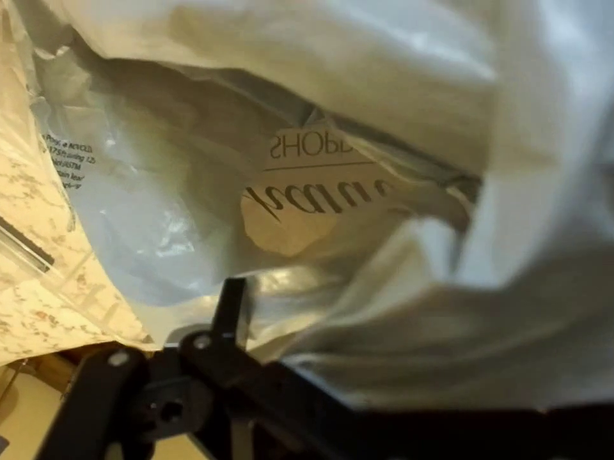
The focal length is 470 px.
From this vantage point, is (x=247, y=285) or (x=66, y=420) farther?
(x=247, y=285)

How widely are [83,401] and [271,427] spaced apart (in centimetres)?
3.8

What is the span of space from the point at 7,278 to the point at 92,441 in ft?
3.52

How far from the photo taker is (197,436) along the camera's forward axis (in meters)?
0.11

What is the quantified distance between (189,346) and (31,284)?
1.03 metres

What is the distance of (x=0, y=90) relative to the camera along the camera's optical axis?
0.34 meters

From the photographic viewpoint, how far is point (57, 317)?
106.6 cm

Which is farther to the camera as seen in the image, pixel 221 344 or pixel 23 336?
pixel 23 336

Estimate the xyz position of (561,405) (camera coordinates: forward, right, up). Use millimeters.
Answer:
(89, 47, -33)

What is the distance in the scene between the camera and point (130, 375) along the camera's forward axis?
100 millimetres

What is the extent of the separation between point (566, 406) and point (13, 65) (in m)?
0.40

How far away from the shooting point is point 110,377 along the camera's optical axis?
0.10m

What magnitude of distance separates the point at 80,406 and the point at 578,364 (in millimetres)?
100

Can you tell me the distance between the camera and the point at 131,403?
3.97 inches

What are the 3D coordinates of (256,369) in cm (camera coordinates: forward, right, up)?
(9.6, -1.1, -2.9)

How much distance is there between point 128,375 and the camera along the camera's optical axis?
99 mm

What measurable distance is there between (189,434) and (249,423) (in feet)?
0.10

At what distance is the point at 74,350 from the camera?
5.725ft

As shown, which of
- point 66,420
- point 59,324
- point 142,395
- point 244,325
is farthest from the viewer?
point 59,324

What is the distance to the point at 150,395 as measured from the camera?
10.8 centimetres

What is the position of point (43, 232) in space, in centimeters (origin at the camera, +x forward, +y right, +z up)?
(82.4, -47.3, -0.4)

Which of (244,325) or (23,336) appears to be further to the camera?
(23,336)

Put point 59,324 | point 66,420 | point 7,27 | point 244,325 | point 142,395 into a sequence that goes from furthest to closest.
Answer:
point 59,324, point 7,27, point 244,325, point 142,395, point 66,420
